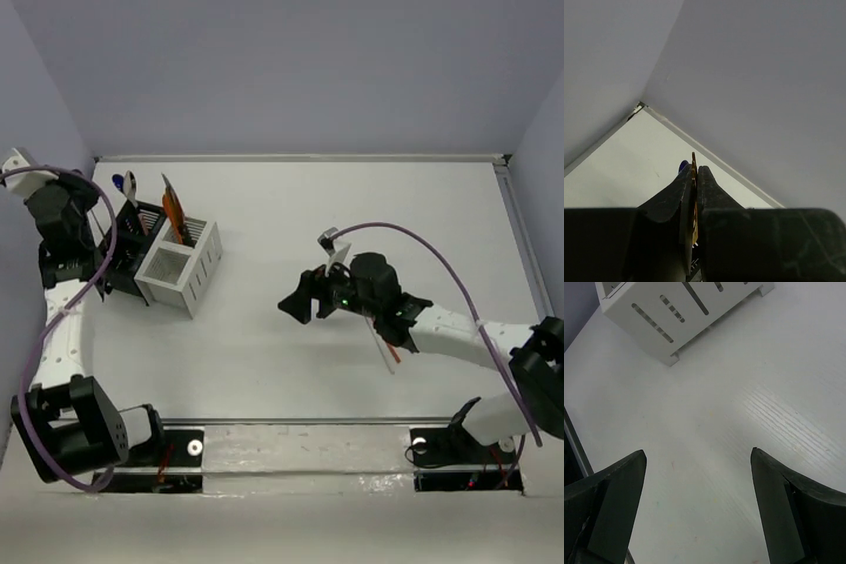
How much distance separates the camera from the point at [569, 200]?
Around 38.1 cm

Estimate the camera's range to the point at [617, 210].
Around 3.4 cm

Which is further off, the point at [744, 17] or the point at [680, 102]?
The point at [680, 102]

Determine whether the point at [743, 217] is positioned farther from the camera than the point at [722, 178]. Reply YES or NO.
NO

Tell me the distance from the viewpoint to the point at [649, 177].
Around 48.4 cm

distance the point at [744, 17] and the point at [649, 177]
Around 36.1 cm

